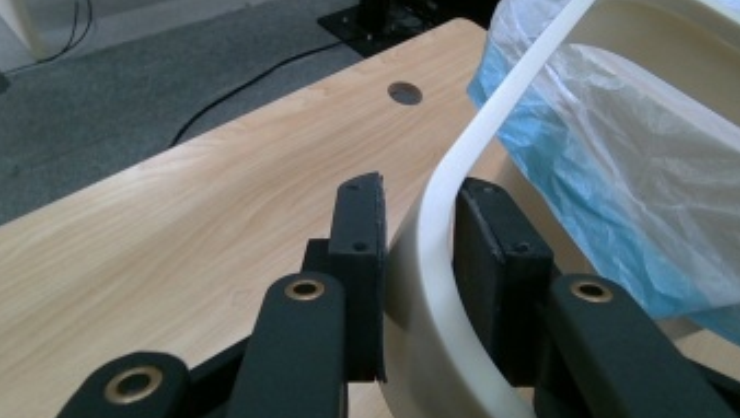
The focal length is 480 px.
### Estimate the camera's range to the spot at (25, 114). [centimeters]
134.4

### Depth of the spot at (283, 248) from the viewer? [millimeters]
469

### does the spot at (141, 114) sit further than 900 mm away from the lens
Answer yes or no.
Yes.

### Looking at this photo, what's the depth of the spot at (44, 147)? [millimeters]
1288

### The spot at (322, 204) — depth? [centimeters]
50.9

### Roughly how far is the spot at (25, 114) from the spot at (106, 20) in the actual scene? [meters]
0.508

